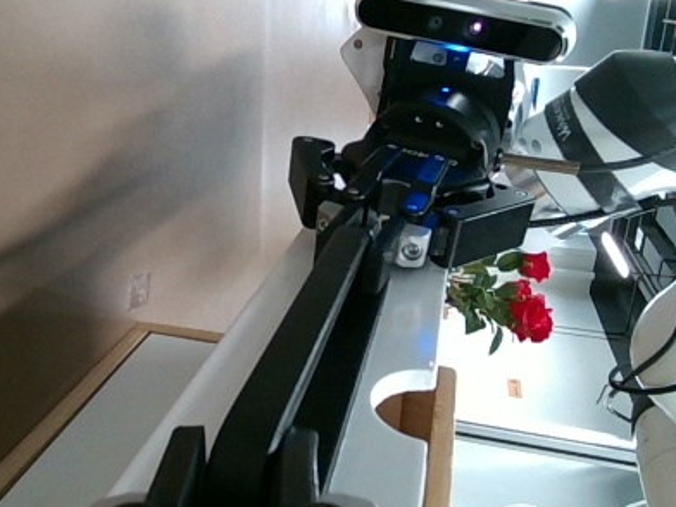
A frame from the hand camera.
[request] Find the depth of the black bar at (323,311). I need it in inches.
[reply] Roughly 8.0 inches.
